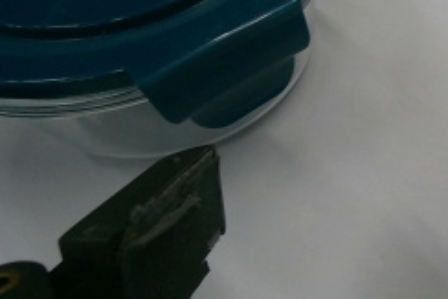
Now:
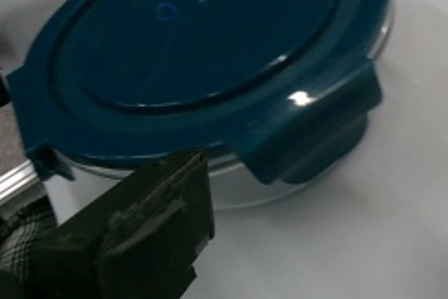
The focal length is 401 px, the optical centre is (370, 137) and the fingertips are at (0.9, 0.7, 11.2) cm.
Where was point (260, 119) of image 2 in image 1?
[168, 48]
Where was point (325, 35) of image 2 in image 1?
out of view
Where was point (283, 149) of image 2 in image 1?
[191, 81]
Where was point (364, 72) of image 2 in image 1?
[289, 8]
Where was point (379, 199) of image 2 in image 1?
[307, 155]
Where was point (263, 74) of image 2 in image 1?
[177, 2]
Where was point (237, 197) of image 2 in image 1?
[146, 145]
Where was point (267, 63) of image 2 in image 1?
out of view
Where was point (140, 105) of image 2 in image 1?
[33, 26]
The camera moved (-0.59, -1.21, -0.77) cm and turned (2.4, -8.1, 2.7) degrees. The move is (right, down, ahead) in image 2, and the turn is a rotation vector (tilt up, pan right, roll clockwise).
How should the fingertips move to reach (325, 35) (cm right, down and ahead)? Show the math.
Match in image 1: out of view, so can't triangulate
Depth ≈ 13.7 cm
Right of the camera = (x − centre x) × depth / focal length = (325 − 370) × 13.7 / 401 = -1.5 cm
Down from the camera = (y − centre y) × depth / focal length = (35 − 137) × 13.7 / 401 = -3.5 cm
From the fingertips = (right, down, depth) − fingertips = (-1.5, -3.5, 13.7) − (0.9, 0.7, 11.2) = (-2.4, -4.2, 2.5) cm
Between the fingers? no
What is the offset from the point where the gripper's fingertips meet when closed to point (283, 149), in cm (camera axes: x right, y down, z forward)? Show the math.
Match in image 1: (191, 81)
Lens distortion: small
With the camera's turn undone = (191, 81) rotated by (-2.4, 8.1, -2.7) degrees = (254, 107)
Disparity in y = 107 − 149 = -42 px
Pixels from centre = 107 − 137 = -30 px
Depth = (focal length × move down − pixels from centre × move ahead) / disparity = (401 × (-1.21) − (-30) × (-0.77)) / (-42) = (-485.21 − 23.1) / (-42) = -508.31 / (-42) = 12.1 cm
Right of the camera = (x − centre x) × depth / focal length = (283 − 370) × 12.1 / 401 = -2.6 cm
Down from the camera = (y − centre y) × depth / focal length = (149 − 137) × 12.1 / 401 = 0.4 cm
From the fingertips = (right, down, depth) − fingertips = (-2.6, 0.4, 12.1) − (0.9, 0.7, 11.2) = (-3.5, -0.3, 0.9) cm
Between the fingers? maybe
